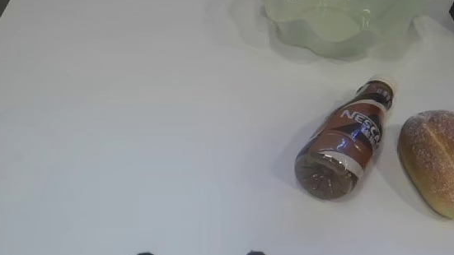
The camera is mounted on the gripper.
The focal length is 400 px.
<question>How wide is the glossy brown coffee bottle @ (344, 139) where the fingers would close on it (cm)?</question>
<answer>5.5 centimetres</answer>
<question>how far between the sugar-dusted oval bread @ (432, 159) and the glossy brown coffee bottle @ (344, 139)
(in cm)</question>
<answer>7.9 centimetres</answer>
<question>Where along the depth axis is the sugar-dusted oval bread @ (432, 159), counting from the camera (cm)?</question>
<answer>36.3 centimetres</answer>
